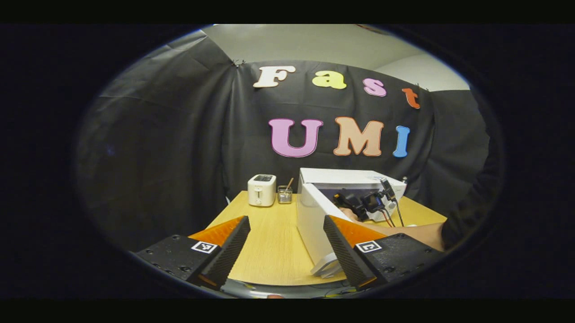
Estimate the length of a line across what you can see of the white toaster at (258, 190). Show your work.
Real size ≈ 13.4 cm
Opposite edges: (247, 190), (276, 190)
Size in pixels = 276 - 247 = 29 px
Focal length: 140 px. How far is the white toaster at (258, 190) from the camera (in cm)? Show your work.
Depth = focal length × real size / size in pixels = 140 × 13.4 / 29 = 64.7 cm
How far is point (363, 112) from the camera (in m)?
0.74
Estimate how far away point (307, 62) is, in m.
0.69
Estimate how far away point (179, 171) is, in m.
0.56
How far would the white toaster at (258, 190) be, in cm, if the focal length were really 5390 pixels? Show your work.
Depth = focal length × real size / size in pixels = 5390 × 13.4 / 29 = 2490.6 cm
